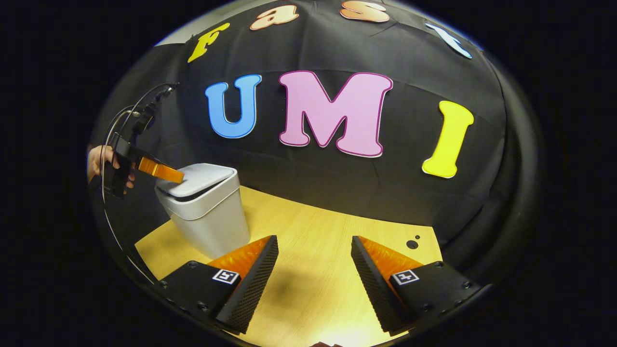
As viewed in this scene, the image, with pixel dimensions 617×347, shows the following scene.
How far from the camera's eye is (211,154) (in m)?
0.744

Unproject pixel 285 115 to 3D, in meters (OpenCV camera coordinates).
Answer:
(-0.087, -0.246, 0.493)

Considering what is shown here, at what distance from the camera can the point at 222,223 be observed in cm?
34.2

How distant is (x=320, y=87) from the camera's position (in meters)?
0.401

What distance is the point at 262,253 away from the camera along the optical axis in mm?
107

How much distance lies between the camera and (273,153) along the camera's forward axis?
0.607 meters

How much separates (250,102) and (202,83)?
1.255 feet

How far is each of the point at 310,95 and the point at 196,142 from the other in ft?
2.476

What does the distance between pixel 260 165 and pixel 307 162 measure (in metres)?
0.234

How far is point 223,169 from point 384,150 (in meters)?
0.487

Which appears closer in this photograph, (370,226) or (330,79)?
(330,79)

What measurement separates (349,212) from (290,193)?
289 mm

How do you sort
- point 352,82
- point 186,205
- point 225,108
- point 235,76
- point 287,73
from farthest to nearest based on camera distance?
point 225,108, point 235,76, point 287,73, point 352,82, point 186,205

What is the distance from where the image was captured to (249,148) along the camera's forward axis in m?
0.629

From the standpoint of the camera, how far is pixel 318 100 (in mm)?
425

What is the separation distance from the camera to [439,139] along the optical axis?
34.5 centimetres

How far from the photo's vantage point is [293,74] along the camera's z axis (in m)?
0.402

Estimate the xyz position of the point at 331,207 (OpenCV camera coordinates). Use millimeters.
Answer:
(95, 153, 676)

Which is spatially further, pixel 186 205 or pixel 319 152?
pixel 319 152

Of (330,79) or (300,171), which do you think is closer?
(330,79)

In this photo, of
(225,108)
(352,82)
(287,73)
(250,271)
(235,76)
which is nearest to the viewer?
(250,271)

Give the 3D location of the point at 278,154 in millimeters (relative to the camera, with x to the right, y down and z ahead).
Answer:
(-127, -103, 601)

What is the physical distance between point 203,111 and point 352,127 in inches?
28.27
